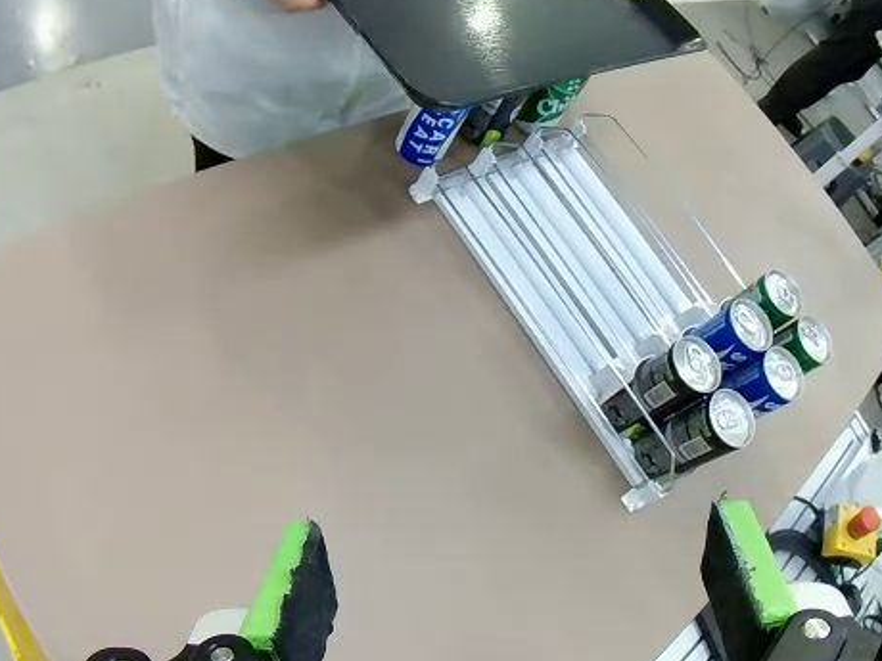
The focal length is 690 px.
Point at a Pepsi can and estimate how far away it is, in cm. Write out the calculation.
Position in the image: (741, 332)
Opposite edges: (718, 312), (756, 358)
Span in pixels = √((756 − 718)² + (358 − 312)²) = 60 px
Actual span ≈ 5.3 cm
Distance from the camera = focal length × actual span ÷ span in pixels = 690 × 5.3 ÷ 60 = 61.0 cm
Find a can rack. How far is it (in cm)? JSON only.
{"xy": [601, 290], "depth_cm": 72.4}
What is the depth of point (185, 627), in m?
0.442
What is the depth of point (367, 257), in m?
0.629
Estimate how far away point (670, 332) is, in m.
0.738
